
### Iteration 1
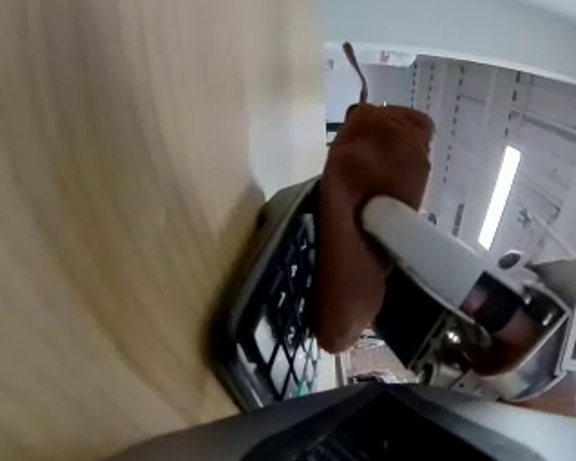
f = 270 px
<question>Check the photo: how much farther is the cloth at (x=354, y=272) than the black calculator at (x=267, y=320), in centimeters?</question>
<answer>4.0</answer>
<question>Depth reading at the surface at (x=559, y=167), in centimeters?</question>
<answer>177.1</answer>
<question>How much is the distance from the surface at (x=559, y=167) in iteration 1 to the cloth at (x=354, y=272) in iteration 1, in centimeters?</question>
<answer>306.8</answer>
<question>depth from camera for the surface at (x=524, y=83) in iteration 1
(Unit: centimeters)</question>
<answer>218.8</answer>

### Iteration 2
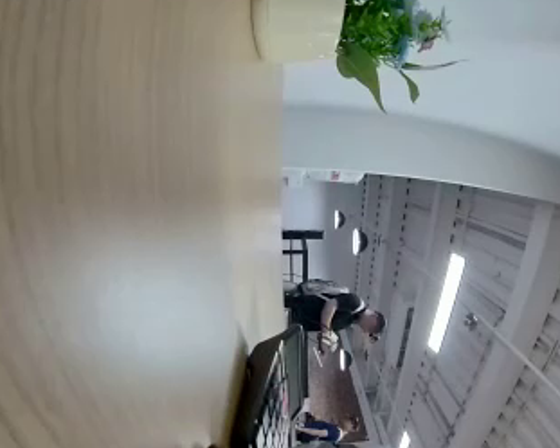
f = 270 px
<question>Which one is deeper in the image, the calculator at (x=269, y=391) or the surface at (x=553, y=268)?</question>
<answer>surface at (x=553, y=268)</answer>
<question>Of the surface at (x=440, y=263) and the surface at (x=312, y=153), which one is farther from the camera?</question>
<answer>surface at (x=440, y=263)</answer>
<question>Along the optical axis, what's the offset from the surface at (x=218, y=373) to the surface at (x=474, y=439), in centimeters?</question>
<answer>167.9</answer>
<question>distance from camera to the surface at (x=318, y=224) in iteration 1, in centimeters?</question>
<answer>15.4</answer>

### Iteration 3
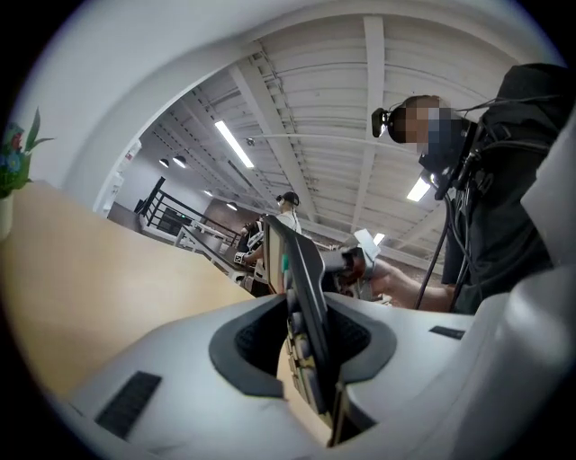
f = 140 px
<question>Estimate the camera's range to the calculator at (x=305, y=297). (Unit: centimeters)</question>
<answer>8.2</answer>
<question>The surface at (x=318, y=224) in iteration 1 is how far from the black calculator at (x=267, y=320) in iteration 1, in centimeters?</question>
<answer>6.7</answer>
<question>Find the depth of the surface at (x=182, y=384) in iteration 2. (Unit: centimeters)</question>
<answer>9.4</answer>
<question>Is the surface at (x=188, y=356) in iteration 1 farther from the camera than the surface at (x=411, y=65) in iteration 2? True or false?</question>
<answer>False</answer>
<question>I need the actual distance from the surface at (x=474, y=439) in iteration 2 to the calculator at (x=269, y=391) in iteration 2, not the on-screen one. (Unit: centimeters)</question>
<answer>341.1</answer>
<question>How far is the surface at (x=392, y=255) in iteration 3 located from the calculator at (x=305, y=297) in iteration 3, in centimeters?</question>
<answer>469.3</answer>
